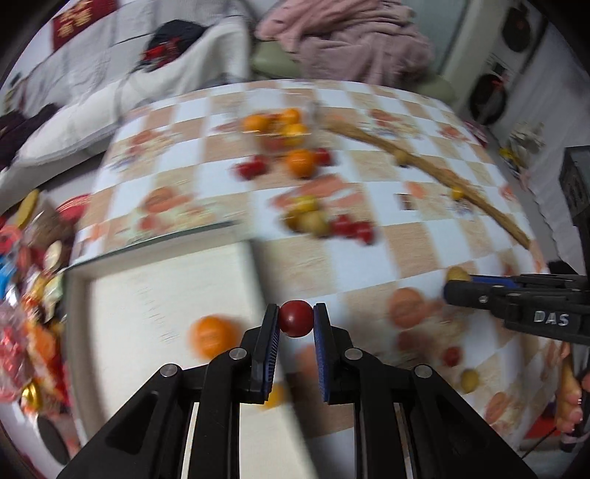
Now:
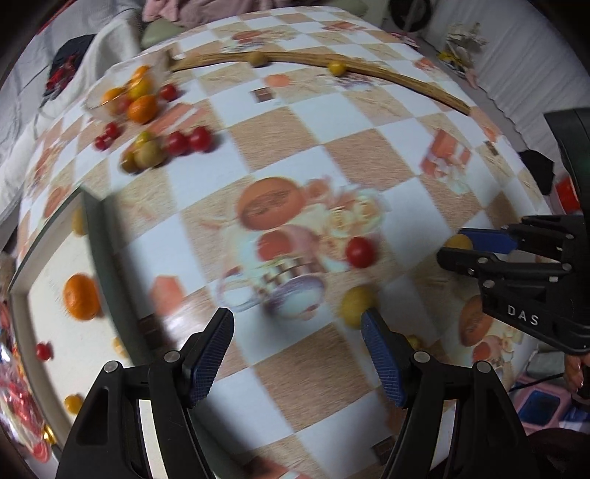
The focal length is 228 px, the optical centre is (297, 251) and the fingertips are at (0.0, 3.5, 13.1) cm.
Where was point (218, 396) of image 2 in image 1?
[334, 437]
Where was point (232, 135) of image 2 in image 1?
[387, 236]
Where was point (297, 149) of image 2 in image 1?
[429, 268]
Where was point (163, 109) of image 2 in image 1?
[317, 171]
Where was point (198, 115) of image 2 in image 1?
[355, 199]
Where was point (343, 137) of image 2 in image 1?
[455, 265]
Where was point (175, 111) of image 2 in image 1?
[331, 181]
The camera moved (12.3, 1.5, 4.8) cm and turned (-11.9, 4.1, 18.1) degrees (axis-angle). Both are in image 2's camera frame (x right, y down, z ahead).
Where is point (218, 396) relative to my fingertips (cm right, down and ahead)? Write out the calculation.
Same point in image 1: (334, 437)
Lens distortion: too large to triangulate
Depth by eye ~ 13.1 cm
Right of the camera ~ -5.6 cm
Down from the camera ~ 10.3 cm
Offset = (right, down, depth) - fingertips = (-5.6, 10.3, 13.1) - (0.0, 3.5, 13.1) = (-5.6, 6.8, 0.0) cm
Between the fingers? no
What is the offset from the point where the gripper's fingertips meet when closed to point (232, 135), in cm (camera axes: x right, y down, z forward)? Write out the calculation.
Same point in image 1: (387, 236)
Lens distortion: too large to triangulate
Depth by eye ~ 18.3 cm
Right of the camera ~ -5.9 cm
Down from the camera ~ -10.6 cm
Offset = (right, down, depth) - fingertips = (-5.9, -10.6, 18.3) - (0.0, 3.5, 13.1) = (-5.9, -14.1, 5.2) cm
Between the fingers? no
